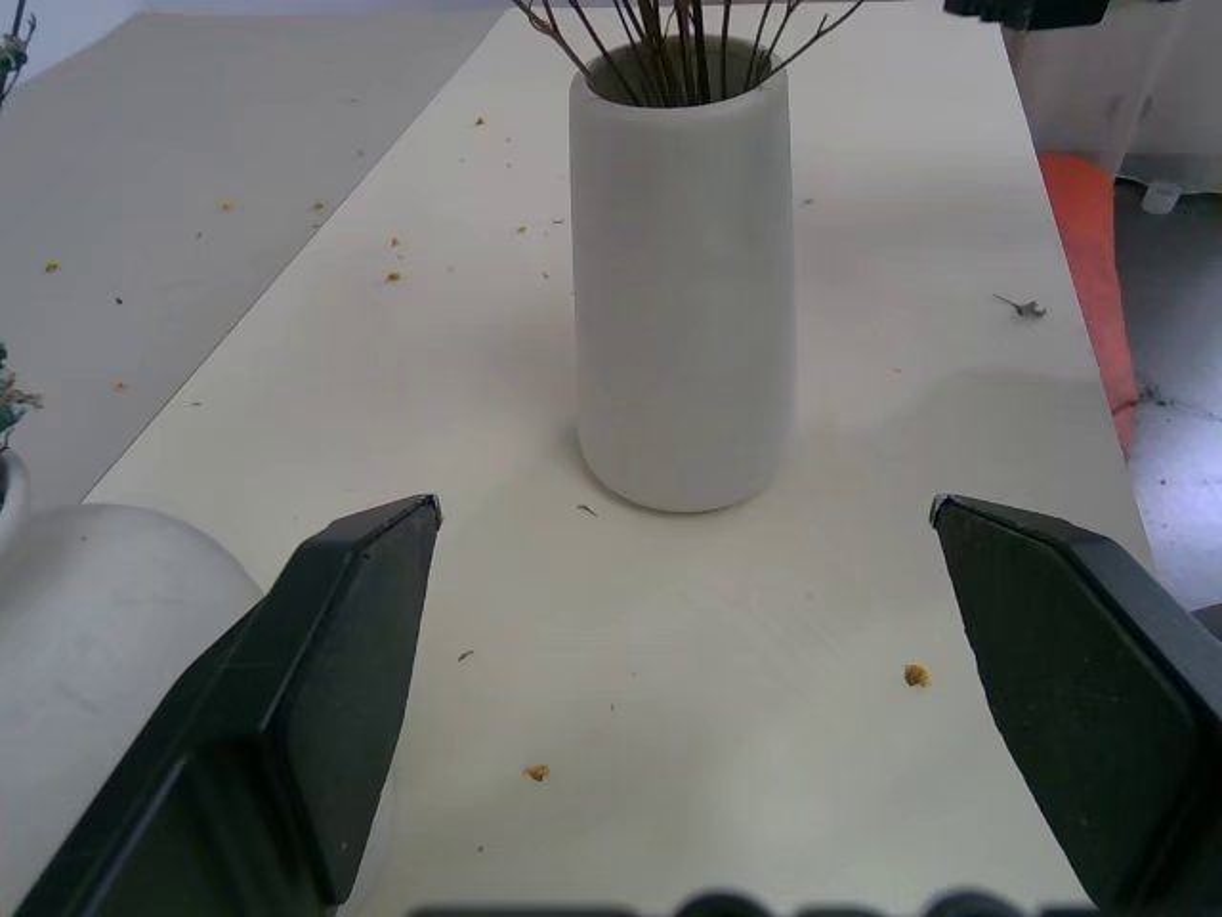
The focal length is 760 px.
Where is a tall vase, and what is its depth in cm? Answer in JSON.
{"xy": [680, 190], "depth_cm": 18.9}
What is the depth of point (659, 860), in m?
0.20
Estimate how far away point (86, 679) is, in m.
0.12
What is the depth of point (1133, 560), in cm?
7.5
